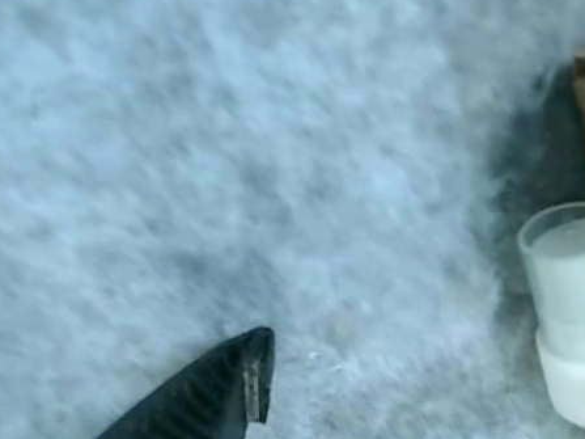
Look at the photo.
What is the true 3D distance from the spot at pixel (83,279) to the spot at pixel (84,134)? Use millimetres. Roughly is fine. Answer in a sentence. The direct distance between the spot at pixel (83,279) and the spot at pixel (84,134) works out to 27 mm.
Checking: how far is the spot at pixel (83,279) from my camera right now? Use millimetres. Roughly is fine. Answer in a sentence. In this image, the depth of the spot at pixel (83,279) is roughly 110 mm.
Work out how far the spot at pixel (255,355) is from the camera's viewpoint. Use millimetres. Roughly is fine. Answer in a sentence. Along the camera's viewing axis, the spot at pixel (255,355) is 112 mm out.
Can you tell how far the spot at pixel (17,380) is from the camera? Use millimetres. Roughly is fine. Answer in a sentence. Looking through the camera, the spot at pixel (17,380) is about 116 mm away.
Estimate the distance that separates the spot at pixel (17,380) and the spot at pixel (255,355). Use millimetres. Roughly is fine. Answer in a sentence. The 3D distance between the spot at pixel (17,380) and the spot at pixel (255,355) comes to 46 mm.
